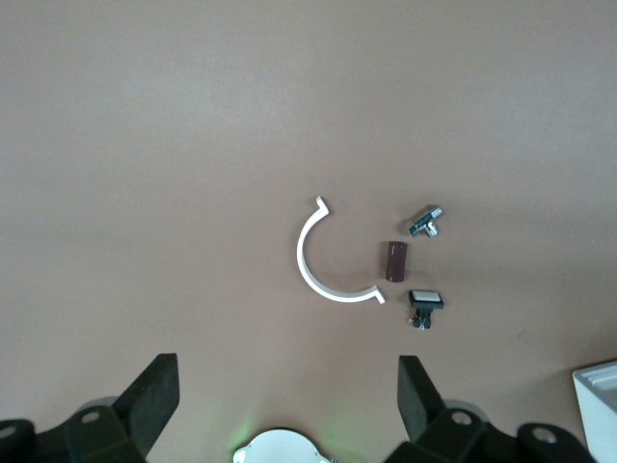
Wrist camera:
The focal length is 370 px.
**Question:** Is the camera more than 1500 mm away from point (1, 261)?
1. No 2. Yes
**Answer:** 1

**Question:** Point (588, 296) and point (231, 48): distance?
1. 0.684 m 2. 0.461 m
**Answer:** 1

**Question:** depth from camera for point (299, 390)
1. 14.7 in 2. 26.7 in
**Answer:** 2

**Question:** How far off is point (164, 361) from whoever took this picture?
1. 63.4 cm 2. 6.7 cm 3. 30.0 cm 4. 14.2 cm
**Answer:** 4

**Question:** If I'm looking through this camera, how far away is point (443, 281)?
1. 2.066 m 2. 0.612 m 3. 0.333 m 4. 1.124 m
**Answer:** 2

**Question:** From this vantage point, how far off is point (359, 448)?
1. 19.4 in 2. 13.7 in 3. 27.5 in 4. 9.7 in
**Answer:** 3

